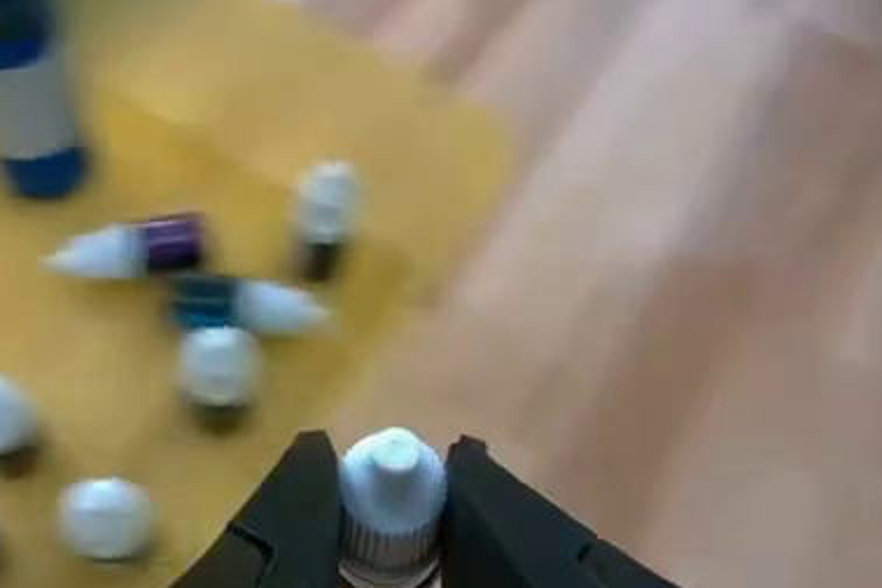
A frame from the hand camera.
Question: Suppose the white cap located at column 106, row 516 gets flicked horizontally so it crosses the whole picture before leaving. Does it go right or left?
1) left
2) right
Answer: 2) right

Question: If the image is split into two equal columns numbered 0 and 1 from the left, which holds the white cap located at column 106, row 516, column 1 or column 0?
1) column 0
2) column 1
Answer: 1) column 0

